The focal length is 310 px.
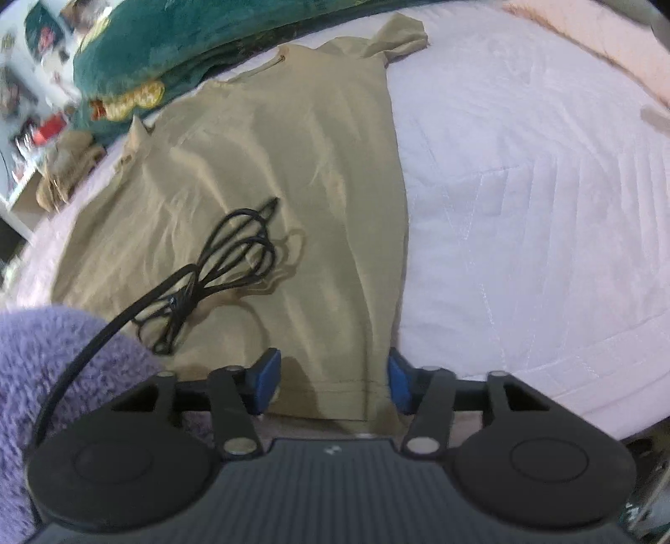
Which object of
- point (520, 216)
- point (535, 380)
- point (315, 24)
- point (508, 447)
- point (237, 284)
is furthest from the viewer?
point (315, 24)

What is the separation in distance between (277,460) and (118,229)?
38.3cm

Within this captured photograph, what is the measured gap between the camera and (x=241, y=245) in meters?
0.20

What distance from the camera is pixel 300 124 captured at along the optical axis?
11.04 inches

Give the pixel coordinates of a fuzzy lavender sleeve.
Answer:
(50, 368)

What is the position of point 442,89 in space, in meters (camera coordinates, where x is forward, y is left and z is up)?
(0.254, -0.107, 0.183)

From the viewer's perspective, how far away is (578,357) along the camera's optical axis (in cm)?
10.4

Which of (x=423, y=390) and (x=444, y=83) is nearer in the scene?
(x=423, y=390)

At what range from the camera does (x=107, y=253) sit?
0.30 metres

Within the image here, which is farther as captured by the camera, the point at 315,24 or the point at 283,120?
the point at 315,24

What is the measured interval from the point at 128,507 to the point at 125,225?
37.1 cm

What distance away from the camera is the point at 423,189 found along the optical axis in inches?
7.42

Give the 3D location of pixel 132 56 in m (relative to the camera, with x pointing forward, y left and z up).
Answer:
(0.524, 0.513, 0.565)

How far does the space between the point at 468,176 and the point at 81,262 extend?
0.46 metres

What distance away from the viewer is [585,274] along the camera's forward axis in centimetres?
12.1

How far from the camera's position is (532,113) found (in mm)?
196

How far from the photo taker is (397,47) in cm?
34.7

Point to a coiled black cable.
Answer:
(226, 268)

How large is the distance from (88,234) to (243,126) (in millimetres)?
274
